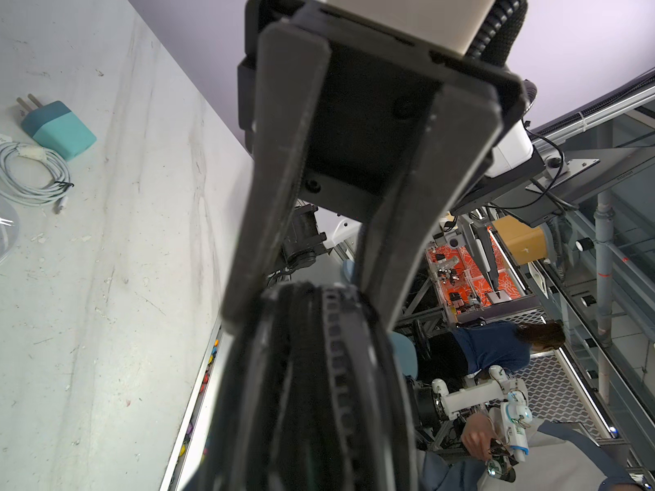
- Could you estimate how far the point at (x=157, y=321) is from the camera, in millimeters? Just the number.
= 310
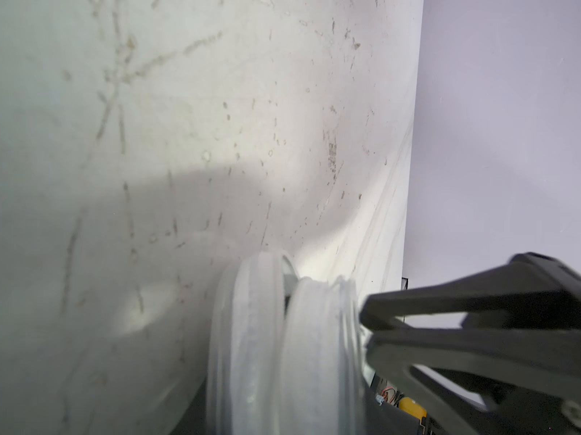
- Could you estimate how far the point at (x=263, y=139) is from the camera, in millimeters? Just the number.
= 104
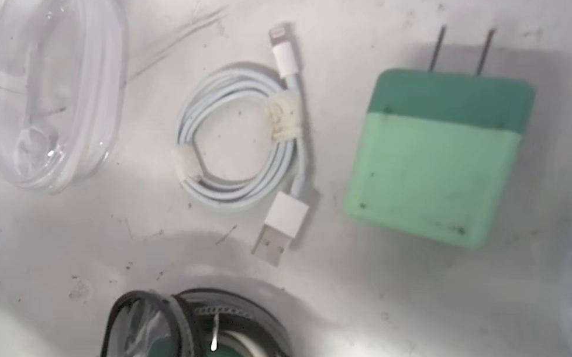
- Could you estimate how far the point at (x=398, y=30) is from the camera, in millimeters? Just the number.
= 170
